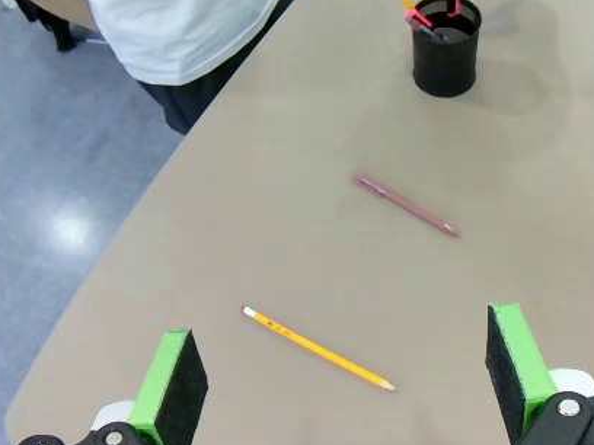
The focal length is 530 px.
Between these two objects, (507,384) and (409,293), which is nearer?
(507,384)

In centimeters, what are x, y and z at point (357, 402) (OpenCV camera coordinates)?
(5.8, 18.1, 50.6)

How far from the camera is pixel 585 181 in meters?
0.544

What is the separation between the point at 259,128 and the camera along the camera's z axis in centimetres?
66.8

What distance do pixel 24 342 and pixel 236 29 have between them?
1436 mm

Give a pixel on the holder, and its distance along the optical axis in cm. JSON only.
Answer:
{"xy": [446, 45], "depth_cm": 54.7}

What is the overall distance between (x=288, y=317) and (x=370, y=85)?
316 mm

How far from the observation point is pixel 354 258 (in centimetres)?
57.0

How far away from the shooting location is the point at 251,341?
555mm

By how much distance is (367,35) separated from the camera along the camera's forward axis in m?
0.698

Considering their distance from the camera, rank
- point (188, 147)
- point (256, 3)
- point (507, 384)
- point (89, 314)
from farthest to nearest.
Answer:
point (256, 3)
point (188, 147)
point (89, 314)
point (507, 384)

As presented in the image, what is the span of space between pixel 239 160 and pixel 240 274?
0.149m

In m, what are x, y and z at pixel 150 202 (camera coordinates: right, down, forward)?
(-0.187, -0.023, 0.655)

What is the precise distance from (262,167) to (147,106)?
1.558m

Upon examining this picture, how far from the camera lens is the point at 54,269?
5.924ft

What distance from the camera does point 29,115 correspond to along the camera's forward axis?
2181mm

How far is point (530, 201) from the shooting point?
1.807ft

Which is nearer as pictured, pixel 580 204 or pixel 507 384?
pixel 507 384
